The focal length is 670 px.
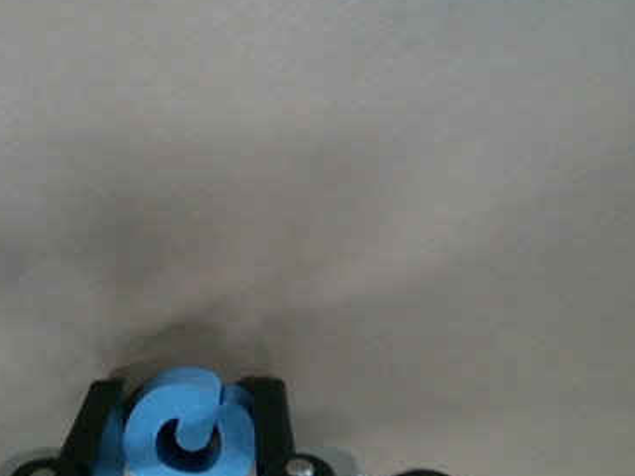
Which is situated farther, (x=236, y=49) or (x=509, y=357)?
(x=509, y=357)

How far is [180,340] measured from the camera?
16.0 cm

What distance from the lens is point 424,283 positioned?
16.3 cm

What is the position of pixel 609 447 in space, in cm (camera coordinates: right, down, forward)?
(7.1, 5.1, 18.0)

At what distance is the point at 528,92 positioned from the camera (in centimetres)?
15.5

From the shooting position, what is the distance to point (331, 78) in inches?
5.85

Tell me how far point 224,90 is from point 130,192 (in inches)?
1.25

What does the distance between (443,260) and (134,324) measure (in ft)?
0.244

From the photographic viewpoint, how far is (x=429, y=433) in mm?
173

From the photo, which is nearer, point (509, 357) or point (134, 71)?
point (134, 71)

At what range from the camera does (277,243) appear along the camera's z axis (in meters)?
0.157

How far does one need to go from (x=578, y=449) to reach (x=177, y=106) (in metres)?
0.129

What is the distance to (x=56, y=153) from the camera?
0.145 metres

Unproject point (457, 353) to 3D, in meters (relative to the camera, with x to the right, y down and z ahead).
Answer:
(0.033, 0.027, 0.169)

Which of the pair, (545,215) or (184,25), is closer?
(184,25)

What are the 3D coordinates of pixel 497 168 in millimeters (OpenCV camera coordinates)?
(41, -16, 158)

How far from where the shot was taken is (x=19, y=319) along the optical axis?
154 millimetres

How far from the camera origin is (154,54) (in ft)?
0.468

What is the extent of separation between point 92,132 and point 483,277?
97mm

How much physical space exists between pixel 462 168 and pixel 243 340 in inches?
2.56
